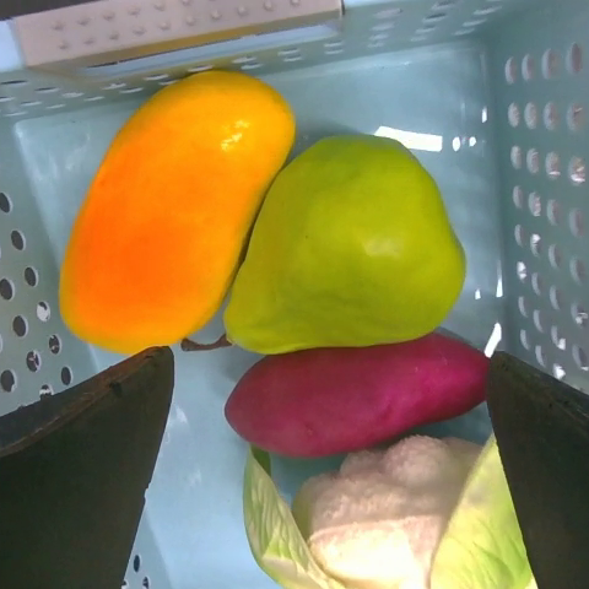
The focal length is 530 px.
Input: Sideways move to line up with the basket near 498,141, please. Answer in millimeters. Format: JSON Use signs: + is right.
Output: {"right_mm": 66}
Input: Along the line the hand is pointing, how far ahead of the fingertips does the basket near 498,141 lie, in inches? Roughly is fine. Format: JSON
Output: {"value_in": 4}
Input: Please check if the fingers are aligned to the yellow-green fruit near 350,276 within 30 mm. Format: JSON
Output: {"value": true}
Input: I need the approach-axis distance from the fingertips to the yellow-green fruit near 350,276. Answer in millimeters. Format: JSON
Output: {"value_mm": 24}
